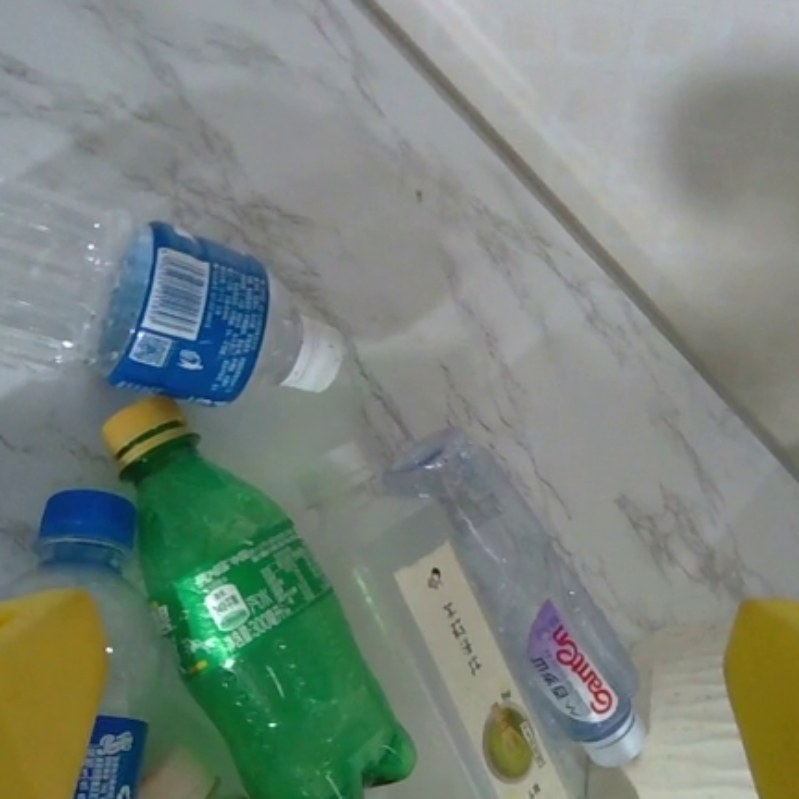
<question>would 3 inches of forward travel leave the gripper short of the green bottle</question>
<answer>Yes</answer>
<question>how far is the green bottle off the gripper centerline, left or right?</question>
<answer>Left: 2.1 inches</answer>
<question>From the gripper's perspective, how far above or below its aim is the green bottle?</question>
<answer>Down: 4.4 inches</answer>
